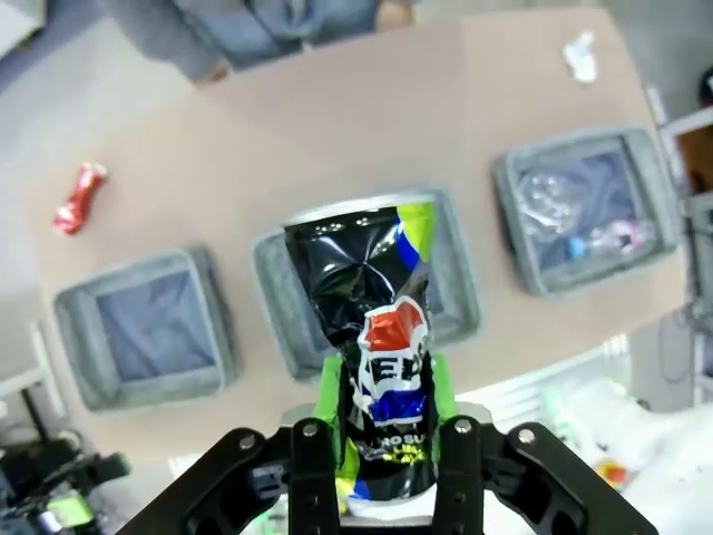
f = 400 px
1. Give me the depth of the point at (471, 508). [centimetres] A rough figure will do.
Approx. 8 centimetres
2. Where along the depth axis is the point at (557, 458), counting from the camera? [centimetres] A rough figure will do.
Approx. 9 centimetres
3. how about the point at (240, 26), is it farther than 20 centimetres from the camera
Yes
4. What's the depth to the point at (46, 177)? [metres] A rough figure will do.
Approx. 0.62 metres
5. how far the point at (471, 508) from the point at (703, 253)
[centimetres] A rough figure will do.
Approx. 200 centimetres
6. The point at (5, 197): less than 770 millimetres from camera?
No
